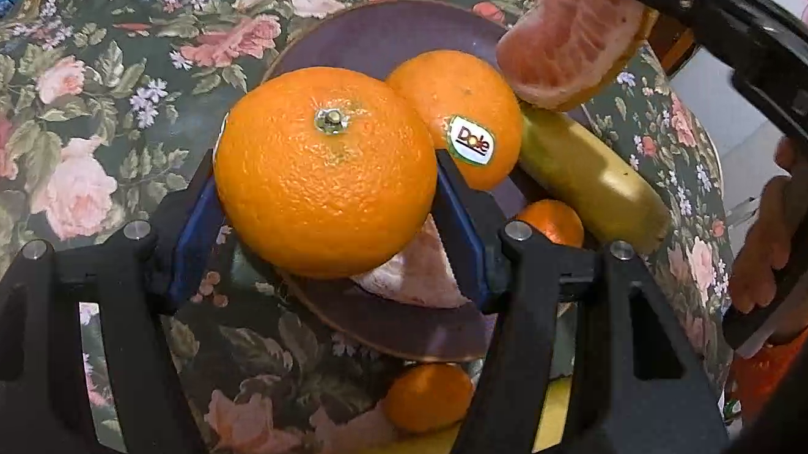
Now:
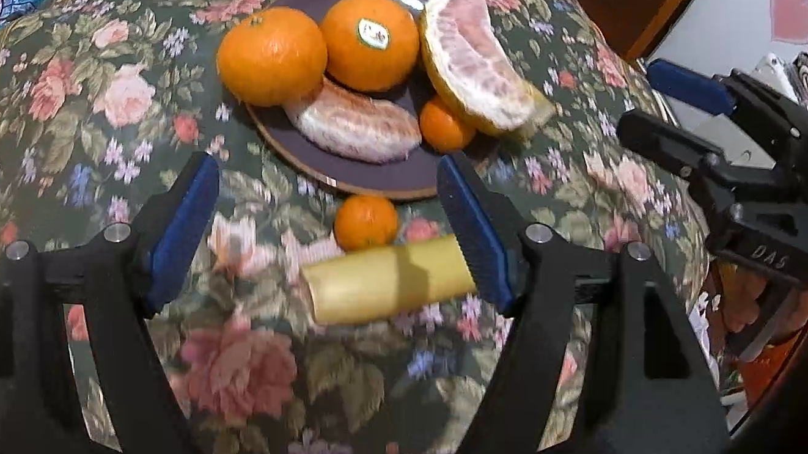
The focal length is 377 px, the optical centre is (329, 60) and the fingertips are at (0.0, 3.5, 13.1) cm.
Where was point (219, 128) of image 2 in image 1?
[214, 263]
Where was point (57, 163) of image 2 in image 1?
out of view
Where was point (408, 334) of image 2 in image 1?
out of view
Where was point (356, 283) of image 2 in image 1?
out of view
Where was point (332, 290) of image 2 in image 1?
out of view
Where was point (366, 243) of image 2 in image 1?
[428, 424]
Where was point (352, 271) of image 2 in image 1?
out of view
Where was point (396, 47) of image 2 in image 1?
[500, 157]
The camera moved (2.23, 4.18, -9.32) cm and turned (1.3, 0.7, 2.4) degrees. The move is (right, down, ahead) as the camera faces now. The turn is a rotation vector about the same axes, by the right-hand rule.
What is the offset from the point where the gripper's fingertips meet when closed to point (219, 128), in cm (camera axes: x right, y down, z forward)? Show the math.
Match in image 1: (214, 263)
Lens distortion: too large to triangulate
Estimated depth: about 22.1 cm
Right of the camera: about -6.7 cm
Down from the camera: about 4.2 cm
Offset = (right, down, depth) - fingertips = (-6.7, 4.2, 22.1) - (0.0, 3.5, 13.1) = (-6.7, 0.7, 9.0) cm
Between the fingers? no
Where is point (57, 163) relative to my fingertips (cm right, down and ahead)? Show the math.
Match in image 1: out of view, so can't triangulate
Estimated depth: about 18.1 cm
Right of the camera: about -16.8 cm
Down from the camera: about 6.4 cm
Offset = (right, down, depth) - fingertips = (-16.8, 6.4, 18.1) - (0.0, 3.5, 13.1) = (-16.8, 2.9, 5.0) cm
Between the fingers? no
